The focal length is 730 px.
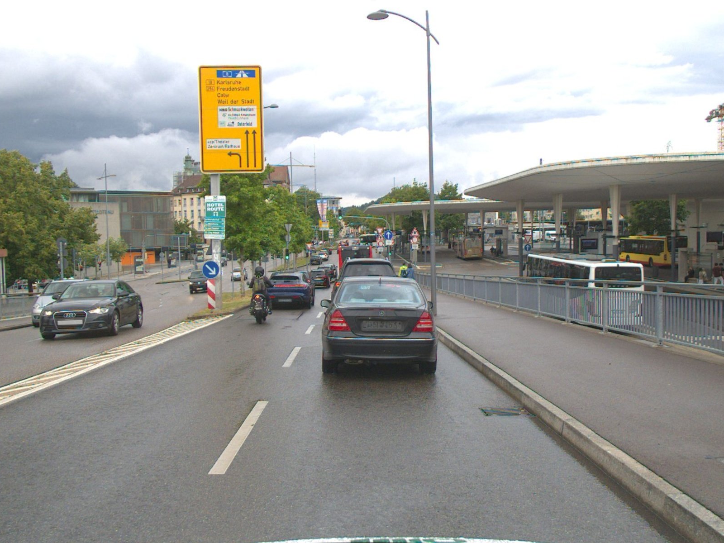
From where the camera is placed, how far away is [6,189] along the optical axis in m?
54.4

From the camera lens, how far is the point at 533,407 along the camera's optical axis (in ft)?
26.3

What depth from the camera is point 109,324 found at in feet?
63.6

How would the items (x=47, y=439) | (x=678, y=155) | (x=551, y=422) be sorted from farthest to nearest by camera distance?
1. (x=678, y=155)
2. (x=551, y=422)
3. (x=47, y=439)

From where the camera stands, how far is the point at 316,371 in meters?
10.9

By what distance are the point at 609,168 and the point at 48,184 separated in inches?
1815

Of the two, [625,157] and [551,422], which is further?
[625,157]

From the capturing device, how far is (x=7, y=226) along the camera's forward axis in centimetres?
5163

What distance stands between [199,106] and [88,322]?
39.1 ft

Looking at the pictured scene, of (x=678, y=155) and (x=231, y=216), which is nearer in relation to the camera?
(x=678, y=155)

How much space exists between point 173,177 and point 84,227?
3928 cm

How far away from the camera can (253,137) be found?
2666 cm

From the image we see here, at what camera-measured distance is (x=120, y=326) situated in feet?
65.0

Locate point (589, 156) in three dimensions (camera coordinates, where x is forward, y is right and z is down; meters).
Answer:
(36.09, 11.28, -5.42)

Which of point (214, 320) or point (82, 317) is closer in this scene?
point (82, 317)

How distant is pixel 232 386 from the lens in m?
9.61

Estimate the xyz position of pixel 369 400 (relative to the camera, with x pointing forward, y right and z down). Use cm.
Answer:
(857, 9, 144)

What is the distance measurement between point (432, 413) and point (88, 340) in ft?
41.1

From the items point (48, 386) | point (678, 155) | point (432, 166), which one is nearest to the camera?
point (48, 386)

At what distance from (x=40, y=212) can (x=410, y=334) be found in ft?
174

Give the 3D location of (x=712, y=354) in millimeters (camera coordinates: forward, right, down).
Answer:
(10429, 5024, 1133)

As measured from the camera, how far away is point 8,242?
5442cm

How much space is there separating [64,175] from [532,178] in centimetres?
4119
